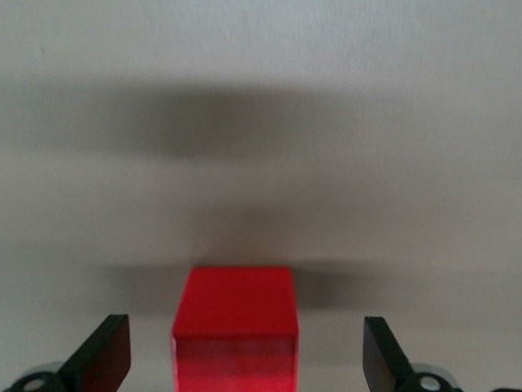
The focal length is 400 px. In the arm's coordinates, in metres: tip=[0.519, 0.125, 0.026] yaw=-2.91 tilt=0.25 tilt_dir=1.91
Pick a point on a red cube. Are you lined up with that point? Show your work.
Red cube: pixel (235, 334)
Where the gripper would land: (247, 325)
Gap right in the picture: about -0.003 m
Gap up in the picture: about 0.014 m (as if seen from straight overhead; perspective puts the point's pixel below the landing spot)
Picture right, in the arm's axes = (cos(yaw), sin(yaw)) = (cos(-2.91), sin(-2.91)) = (-0.973, -0.230)
Picture up, in the arm's axes = (-sin(yaw), cos(yaw)) = (0.230, -0.973)
Move = gap right * picture right + gap up * picture up = -0.003 * (-0.973, -0.230) + 0.014 * (0.230, -0.973) = (0.006, -0.013) m
Target = tip + move = (0.519, 0.125) + (0.006, -0.013) = (0.525, 0.112) m
Distance to move = sqrt(0.006^2 + (-0.013)^2) = 0.014 m
Lined up (within 0.02 m)? 0.014 < 0.02, so yes
